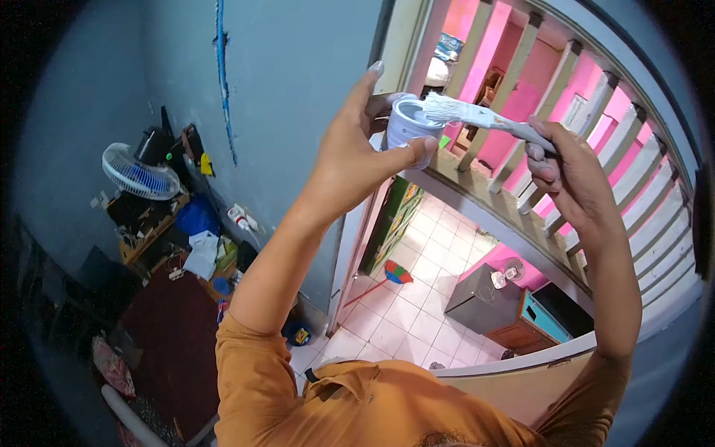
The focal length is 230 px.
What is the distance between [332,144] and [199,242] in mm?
1563

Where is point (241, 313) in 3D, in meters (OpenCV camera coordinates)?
(-0.157, 0.118, 0.250)

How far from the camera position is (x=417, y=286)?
235.3 cm

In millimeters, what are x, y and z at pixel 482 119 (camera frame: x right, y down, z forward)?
(111, -95, 174)

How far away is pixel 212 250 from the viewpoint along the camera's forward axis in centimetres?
130.0

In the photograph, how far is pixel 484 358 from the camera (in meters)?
1.91

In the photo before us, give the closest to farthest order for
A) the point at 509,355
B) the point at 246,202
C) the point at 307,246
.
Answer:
1. the point at 307,246
2. the point at 246,202
3. the point at 509,355

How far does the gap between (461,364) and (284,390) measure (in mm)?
2403

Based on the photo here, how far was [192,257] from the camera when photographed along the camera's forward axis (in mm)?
1297

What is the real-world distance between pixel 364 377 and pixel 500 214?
33.9 cm

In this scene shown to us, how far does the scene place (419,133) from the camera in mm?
196

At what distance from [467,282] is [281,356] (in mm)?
2160

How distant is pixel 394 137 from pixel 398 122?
1.7cm

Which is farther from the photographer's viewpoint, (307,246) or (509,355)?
(509,355)

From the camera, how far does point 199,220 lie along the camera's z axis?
1.38 meters

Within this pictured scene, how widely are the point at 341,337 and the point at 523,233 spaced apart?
2.02 metres

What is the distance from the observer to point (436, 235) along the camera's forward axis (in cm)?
279.0

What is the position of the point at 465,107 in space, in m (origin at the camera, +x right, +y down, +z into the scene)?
(0.097, -0.108, 0.180)

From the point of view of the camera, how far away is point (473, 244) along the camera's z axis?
110.69 inches

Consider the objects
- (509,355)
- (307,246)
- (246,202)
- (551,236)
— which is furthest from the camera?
(509,355)

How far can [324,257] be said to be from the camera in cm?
74.3
